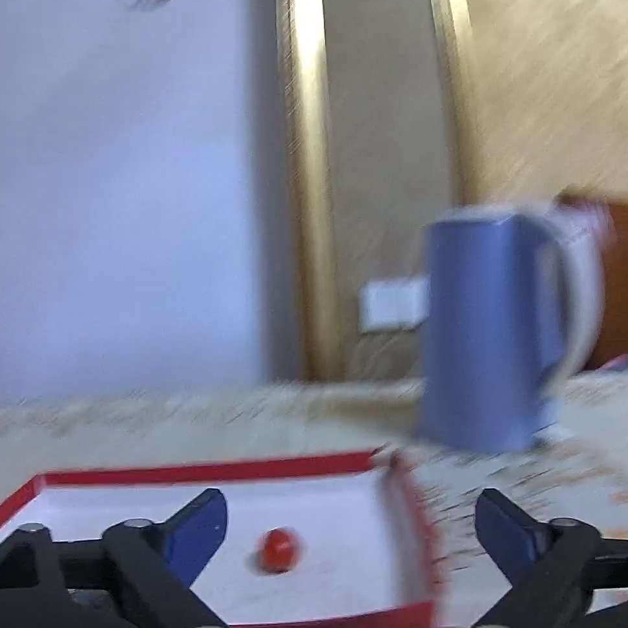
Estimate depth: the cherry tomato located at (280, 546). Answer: About 28.9 cm
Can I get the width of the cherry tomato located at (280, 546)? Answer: About 2.6 cm
